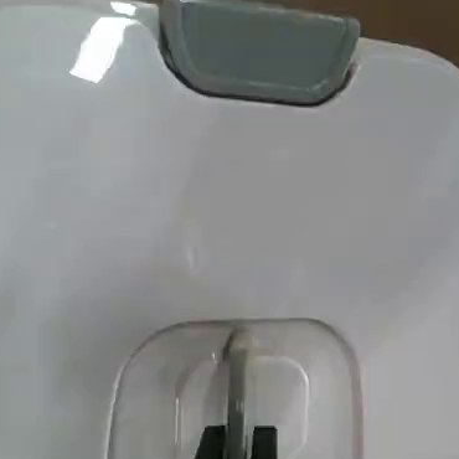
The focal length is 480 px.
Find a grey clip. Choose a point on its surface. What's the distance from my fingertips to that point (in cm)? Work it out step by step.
Where the fingertips would meet: pixel (244, 447), depth ≈ 15.6 cm
Grey clip: pixel (258, 47), depth ≈ 15.3 cm
Ahead = object depth - fingertip depth = 15.3 - 15.6 = -0.3 cm
Right of the fingertips ≈ 0.5 cm
Down from the fingertips ≈ -12.9 cm
Total distance = sqrt(ahead^2 + right^2 + down^2) = sqrt((-0.3)^2 + 0.5^2 + (-12.9)^2) = 12.9 cm
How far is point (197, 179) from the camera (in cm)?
15.8
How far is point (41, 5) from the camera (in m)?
0.14
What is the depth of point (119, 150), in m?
0.15
